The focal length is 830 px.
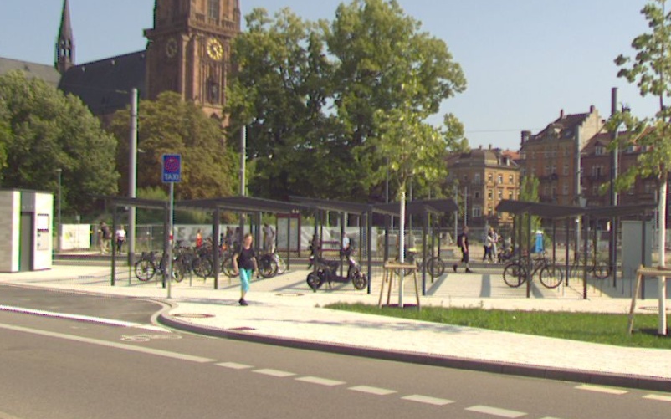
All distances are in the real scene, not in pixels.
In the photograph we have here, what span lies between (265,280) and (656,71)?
54.1ft

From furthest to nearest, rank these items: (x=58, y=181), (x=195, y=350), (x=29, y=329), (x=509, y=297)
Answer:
(x=58, y=181) > (x=509, y=297) > (x=29, y=329) > (x=195, y=350)

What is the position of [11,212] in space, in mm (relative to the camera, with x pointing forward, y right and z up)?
(29525, -11126, -102)

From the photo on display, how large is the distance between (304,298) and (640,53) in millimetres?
11555

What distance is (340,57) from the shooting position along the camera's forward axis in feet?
220

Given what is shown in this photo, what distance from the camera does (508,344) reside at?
1140cm

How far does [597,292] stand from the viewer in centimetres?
2441

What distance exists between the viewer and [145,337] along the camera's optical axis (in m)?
12.5

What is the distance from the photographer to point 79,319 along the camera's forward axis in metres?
15.2

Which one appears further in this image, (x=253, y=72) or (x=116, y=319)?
(x=253, y=72)

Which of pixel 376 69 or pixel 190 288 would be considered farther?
pixel 376 69

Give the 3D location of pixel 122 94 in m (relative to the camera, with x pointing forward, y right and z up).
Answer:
(34.43, -8.59, 4.52)

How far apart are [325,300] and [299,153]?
44795 mm

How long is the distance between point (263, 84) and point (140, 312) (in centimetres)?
5407

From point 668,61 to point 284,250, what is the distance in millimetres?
33515

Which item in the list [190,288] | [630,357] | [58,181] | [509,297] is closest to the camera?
[630,357]

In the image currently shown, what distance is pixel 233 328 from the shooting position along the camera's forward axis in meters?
13.0

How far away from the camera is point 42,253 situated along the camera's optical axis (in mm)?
31511

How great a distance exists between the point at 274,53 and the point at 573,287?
47199 mm

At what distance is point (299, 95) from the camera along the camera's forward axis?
73983 mm

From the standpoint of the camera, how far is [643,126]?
44.9ft

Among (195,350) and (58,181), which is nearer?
(195,350)

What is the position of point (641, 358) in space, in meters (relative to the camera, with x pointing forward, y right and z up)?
(10.14, 3.80, -1.79)
